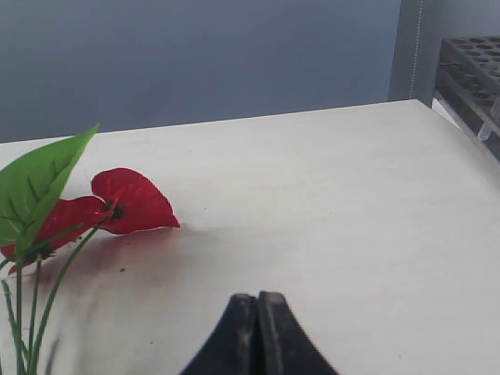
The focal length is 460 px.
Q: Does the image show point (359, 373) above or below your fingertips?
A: below
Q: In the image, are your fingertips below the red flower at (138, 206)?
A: yes
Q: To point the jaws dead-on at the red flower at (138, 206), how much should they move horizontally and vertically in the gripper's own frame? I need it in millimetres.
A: 106 to the left, 74 down
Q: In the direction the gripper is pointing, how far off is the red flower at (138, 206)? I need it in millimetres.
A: 286
